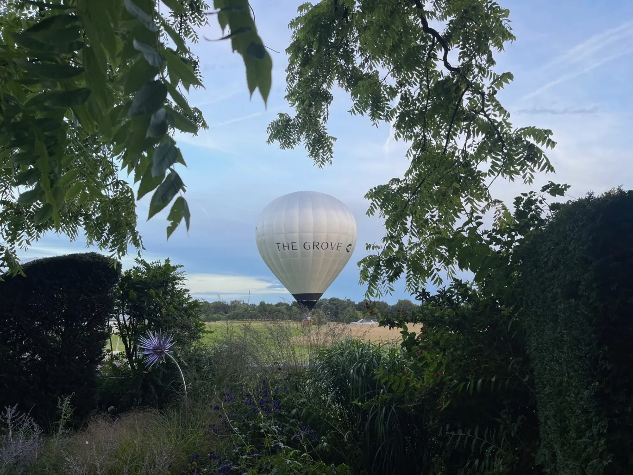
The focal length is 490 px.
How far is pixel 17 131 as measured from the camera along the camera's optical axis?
149cm

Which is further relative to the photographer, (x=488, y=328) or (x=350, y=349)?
(x=350, y=349)

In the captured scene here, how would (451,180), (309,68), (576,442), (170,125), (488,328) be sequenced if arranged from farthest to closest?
(309,68) → (451,180) → (488,328) → (576,442) → (170,125)

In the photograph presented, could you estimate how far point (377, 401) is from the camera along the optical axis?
13.9 feet

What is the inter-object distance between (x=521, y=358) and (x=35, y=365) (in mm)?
6378

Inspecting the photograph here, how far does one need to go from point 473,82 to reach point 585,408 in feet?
10.8

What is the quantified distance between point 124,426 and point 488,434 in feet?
12.8

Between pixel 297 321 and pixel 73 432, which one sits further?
pixel 297 321

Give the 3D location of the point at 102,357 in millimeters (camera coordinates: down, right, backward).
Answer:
(1762, -3138, -7145)

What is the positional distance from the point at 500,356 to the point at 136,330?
21.3 feet

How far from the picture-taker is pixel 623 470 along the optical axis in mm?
2262

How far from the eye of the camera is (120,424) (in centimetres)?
555

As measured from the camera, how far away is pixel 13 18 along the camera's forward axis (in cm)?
326

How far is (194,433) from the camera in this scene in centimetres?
478

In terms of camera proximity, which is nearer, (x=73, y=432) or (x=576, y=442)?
(x=576, y=442)

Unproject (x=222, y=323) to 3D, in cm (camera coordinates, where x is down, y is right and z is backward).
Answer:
(147, -162, -840)

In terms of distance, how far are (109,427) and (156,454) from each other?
156 cm

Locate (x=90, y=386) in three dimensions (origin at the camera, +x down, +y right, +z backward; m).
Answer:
(2.12, -3.23, -6.96)

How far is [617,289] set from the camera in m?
2.34

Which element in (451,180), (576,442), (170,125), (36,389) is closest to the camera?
(170,125)

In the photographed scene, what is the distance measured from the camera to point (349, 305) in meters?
9.08

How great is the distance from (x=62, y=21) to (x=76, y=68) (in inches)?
4.2

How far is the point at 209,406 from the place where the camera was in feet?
17.4
